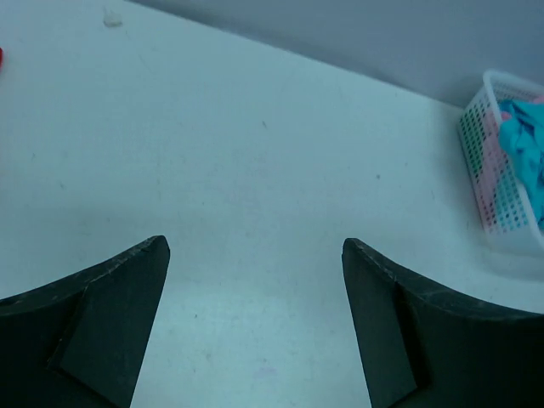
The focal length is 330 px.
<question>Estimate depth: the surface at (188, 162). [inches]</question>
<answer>17.3 in</answer>
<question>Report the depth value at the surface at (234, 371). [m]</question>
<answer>0.366 m</answer>
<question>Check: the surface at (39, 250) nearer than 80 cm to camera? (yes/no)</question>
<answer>Yes</answer>
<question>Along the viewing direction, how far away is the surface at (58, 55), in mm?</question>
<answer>431 mm</answer>
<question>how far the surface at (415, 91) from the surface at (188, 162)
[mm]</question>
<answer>501 mm</answer>
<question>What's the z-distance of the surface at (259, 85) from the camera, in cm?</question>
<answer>52.8 cm</answer>
